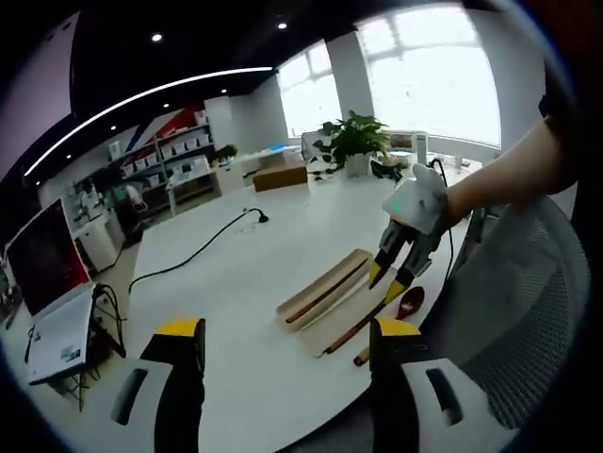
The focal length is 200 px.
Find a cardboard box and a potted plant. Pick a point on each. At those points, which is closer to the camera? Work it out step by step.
Cardboard box: at (289, 175), depth: about 107.2 cm
Potted plant: at (356, 137), depth: about 94.8 cm
Compare the depths: 94.8 < 107.2
Closer: potted plant
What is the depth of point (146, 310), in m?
0.387
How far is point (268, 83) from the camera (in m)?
4.201
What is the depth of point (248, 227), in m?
0.709
